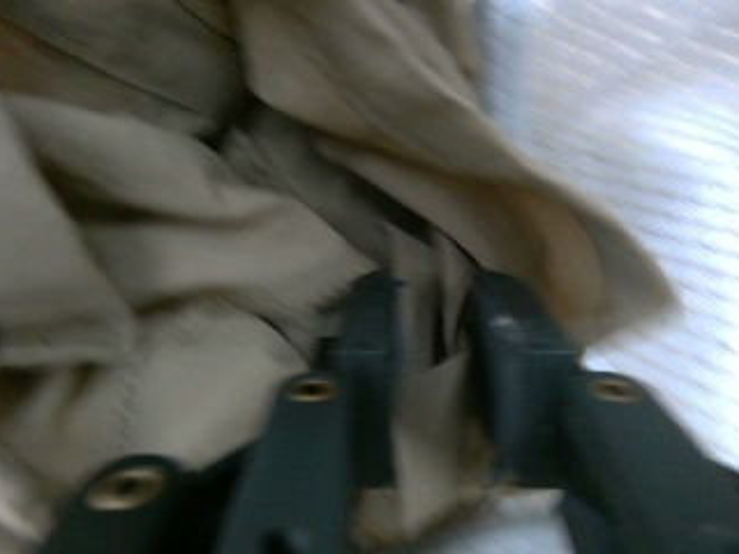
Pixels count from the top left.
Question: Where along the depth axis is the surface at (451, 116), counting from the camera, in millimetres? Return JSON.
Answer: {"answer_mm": 97}

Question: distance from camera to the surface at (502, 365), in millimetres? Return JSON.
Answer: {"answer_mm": 75}

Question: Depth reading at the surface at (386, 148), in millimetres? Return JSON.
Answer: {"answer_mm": 108}

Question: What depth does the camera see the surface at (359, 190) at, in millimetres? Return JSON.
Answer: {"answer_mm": 124}

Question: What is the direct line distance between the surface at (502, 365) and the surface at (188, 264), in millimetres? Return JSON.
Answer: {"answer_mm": 66}

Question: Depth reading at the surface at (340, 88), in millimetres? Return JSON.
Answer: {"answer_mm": 101}

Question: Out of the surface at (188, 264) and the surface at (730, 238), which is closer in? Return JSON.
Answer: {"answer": "surface at (188, 264)"}

